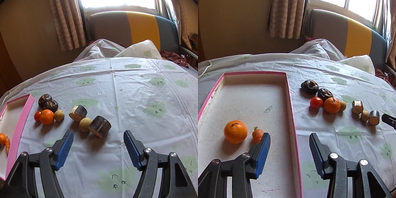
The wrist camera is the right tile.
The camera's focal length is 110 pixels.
A straight line from the carrot at (257,134) to the mandarin at (235,132) would be 1.4 in long.
A straight line from the spot at pixel (210,134) to the spot at pixel (340,101) would be 11.9 in long.
A straight line from the spot at pixel (269,77) to the spot at pixel (262,32) would be 41.2 in long.
A straight line from the spot at pixel (263,99) to the spot at pixel (303,137) would be 4.9 in long.
The carrot at (257,134) is at a depth of 6.0 in.
The estimated depth of the mandarin at (235,132) from the camera is 5.3 in.
